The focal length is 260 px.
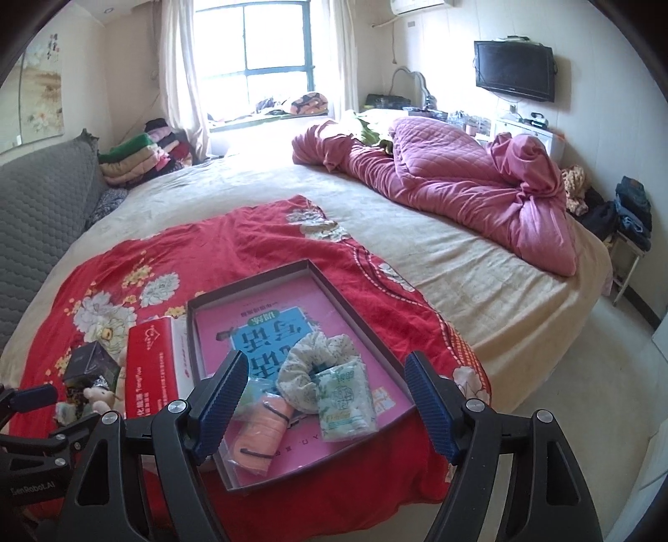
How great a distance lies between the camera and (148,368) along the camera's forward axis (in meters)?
0.219

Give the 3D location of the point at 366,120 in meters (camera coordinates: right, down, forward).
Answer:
(0.194, -0.862, 1.140)

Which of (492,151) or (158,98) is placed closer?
(492,151)

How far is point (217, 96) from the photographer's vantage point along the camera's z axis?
2.440 m

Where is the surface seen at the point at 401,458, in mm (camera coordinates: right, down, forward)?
(76, 183, 219)

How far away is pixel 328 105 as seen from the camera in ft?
8.610

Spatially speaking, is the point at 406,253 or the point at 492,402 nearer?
the point at 492,402

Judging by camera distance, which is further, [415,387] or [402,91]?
[402,91]

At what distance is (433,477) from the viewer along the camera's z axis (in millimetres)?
215

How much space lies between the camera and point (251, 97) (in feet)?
8.824

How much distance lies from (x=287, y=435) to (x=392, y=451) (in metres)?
0.115

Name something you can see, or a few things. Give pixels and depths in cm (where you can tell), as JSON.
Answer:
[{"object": "floral scrunchie", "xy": [321, 367]}, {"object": "bed", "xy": [501, 292], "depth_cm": 40.2}, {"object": "tissue pack", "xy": [344, 402], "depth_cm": 23.8}, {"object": "shallow tray", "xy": [332, 321], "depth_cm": 37.6}]

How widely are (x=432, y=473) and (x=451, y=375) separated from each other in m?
0.126

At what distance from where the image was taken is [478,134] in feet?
5.658

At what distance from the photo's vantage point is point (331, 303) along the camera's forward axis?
40.3cm

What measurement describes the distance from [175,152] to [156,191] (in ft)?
3.449

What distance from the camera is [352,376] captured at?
0.808 feet

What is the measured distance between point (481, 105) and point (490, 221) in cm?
207.8
